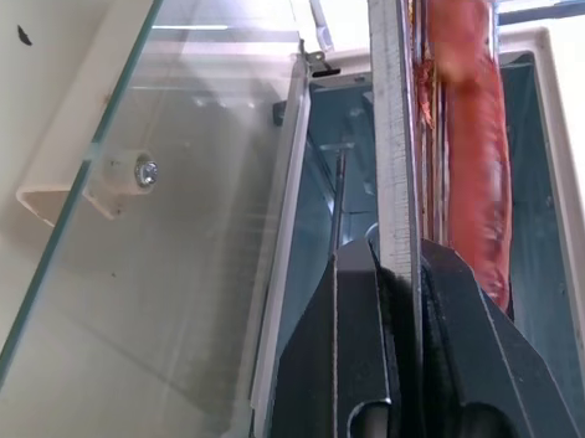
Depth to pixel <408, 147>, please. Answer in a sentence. It's about 74 mm away.
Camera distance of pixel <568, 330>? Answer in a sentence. I'd say 194 mm.
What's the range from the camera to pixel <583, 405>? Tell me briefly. Looks like 179 mm.
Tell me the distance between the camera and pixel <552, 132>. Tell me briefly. Estimated at 223 mm.
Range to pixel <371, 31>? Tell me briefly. Looks like 78 mm.
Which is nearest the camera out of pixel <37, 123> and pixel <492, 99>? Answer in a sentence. It looks like pixel <492, 99> is nearer.
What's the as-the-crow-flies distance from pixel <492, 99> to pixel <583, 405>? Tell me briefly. About 131 mm.
